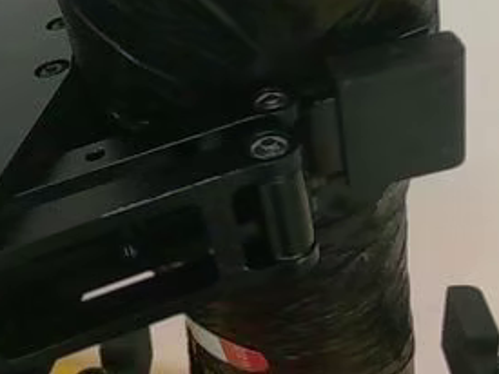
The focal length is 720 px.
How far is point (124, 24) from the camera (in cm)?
8.4
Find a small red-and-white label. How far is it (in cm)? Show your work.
Position in the image: (247, 360)
Edges: (191, 334), (267, 369)
Size in the image = √((267 − 191)² + (369 − 334)²) = 84 px
Actual size ≈ 1.6 cm
Distance from the camera = focal length × actual size / size in the image = 720 × 1.6 / 84 = 13.7 cm
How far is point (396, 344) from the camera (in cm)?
14.0
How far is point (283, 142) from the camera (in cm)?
8.3
